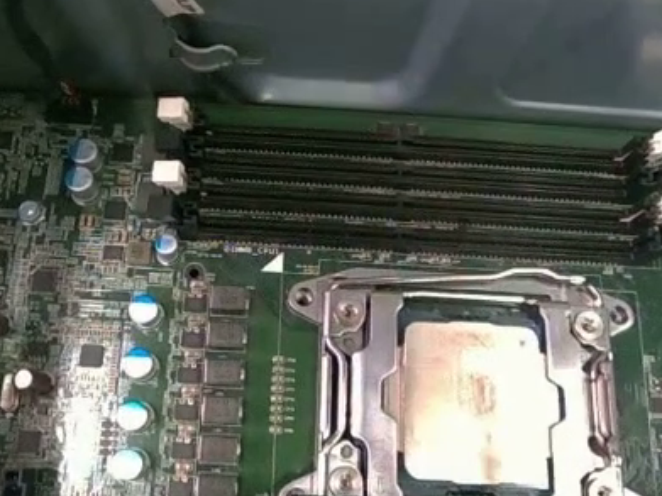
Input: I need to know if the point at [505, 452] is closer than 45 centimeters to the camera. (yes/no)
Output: yes
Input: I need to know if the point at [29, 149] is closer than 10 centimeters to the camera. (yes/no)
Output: no
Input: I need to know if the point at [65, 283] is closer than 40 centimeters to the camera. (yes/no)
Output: yes
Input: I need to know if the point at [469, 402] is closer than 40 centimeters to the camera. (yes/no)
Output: yes
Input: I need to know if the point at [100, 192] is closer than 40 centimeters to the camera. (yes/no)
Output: yes
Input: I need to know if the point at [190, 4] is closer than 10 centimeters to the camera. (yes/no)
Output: no
